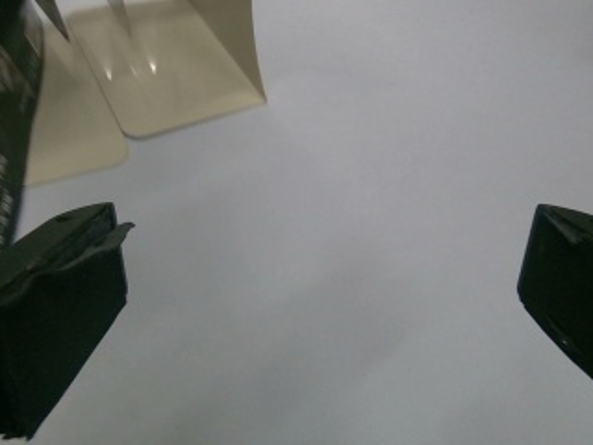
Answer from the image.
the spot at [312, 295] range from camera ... 179 mm
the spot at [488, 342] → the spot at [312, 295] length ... 80 mm
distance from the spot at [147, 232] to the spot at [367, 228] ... 107 mm
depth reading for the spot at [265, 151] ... 225 mm
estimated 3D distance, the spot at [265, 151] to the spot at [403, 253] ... 93 mm
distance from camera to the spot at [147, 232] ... 188 mm
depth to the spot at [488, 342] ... 176 mm
